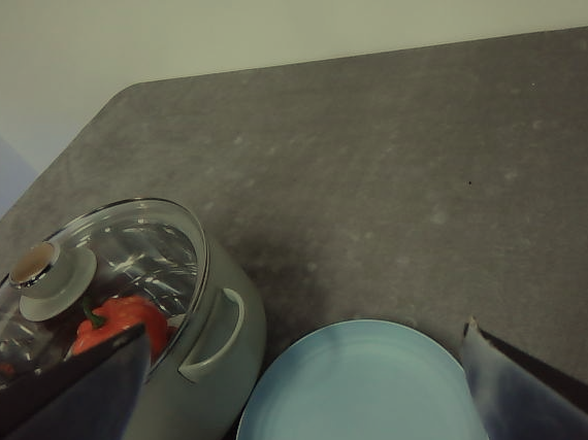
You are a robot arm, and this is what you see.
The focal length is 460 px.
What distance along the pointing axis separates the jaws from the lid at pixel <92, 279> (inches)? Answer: Approx. 8.0 inches
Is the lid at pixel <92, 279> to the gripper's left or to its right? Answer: Left
